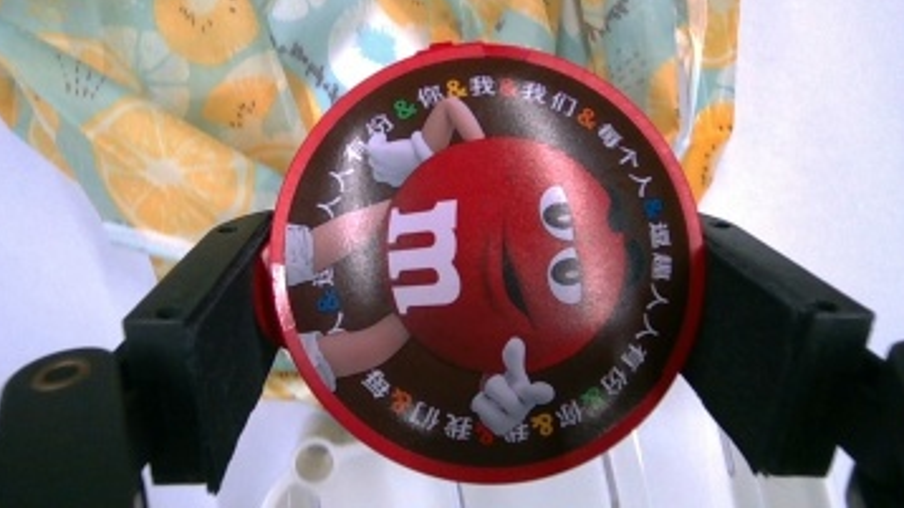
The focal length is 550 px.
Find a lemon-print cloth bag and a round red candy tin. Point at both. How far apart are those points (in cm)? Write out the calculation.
Lemon-print cloth bag: pixel (167, 26), depth: about 20.6 cm
Round red candy tin: pixel (486, 246), depth: about 8.2 cm
Gap across the image: about 12.8 cm
Depth gap = 20.6 - 8.2 = 12.4 cm
Total distance = sqrt(gap across the image^2 + depth gap^2) = sqrt(12.8^2 + 12.4^2) = 17.8 cm
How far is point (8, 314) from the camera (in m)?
0.21
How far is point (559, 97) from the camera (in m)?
0.08
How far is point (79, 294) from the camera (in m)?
0.21
